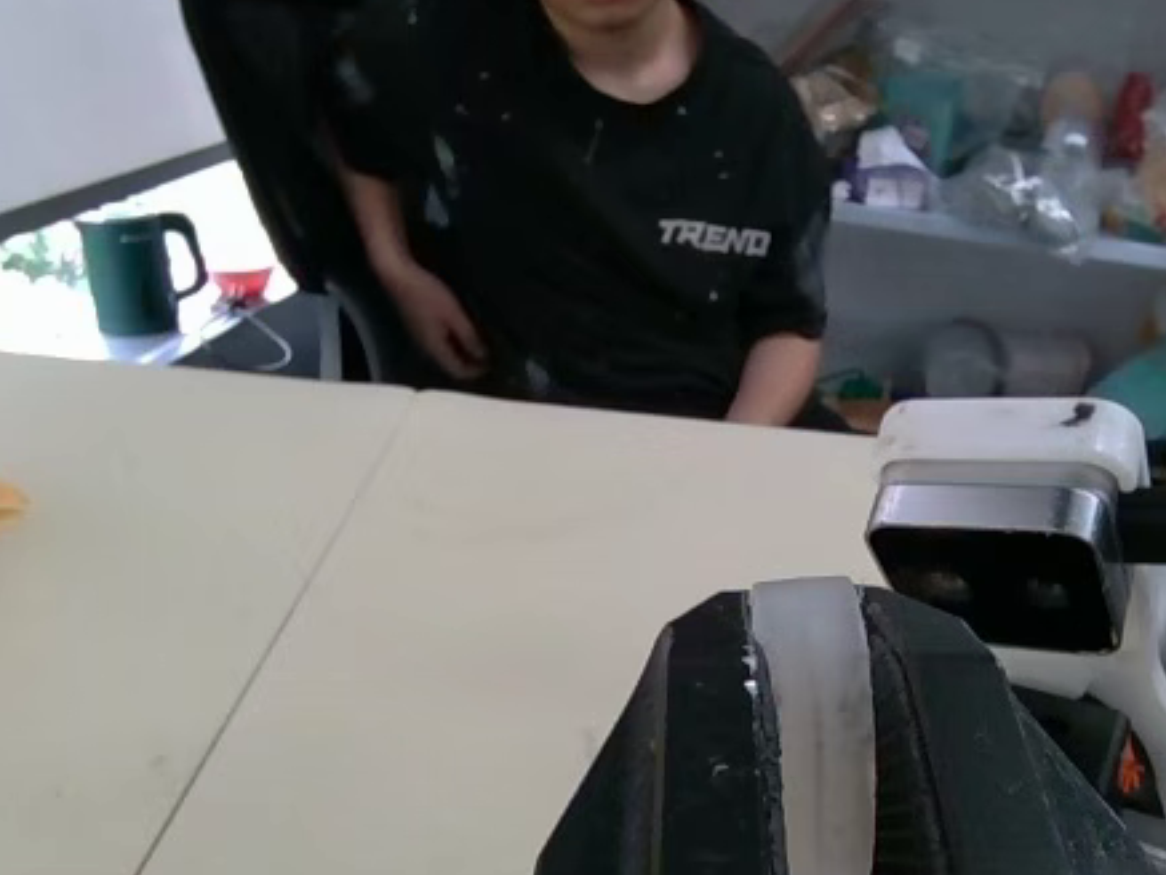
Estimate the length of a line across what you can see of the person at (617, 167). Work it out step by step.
Actual size ≈ 47.9 cm
Edges: (341, 182), (826, 157)
Size in pixels = sqrt((826 - 341)^2 + (182 - 157)^2) = 486 px
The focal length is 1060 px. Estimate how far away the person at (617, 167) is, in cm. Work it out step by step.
Depth = focal length * actual size / size in pixels = 1060 * 47.9 / 486 = 104.5 cm
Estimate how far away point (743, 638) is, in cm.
8.6
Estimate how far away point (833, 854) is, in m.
0.09
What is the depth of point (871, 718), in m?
0.09
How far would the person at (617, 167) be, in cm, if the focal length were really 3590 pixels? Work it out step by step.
Depth = focal length * actual size / size in pixels = 3590 * 47.9 / 486 = 353.8 cm
